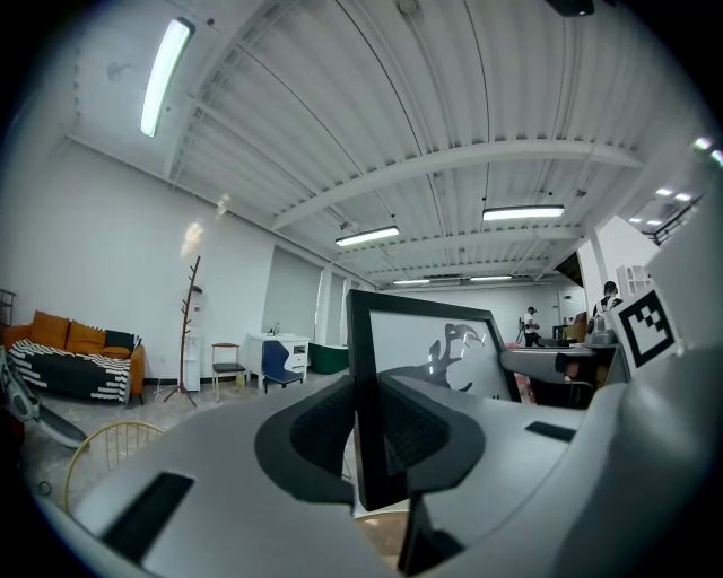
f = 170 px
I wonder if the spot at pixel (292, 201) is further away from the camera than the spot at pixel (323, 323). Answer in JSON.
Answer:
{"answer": false}
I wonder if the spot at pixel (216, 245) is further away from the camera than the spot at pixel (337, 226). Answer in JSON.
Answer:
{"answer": false}
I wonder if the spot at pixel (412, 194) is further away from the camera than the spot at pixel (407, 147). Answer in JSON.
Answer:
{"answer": true}
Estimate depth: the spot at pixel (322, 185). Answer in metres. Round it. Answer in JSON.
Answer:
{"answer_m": 2.0}
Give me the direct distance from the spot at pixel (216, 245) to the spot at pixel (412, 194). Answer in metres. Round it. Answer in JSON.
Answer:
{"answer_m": 2.9}
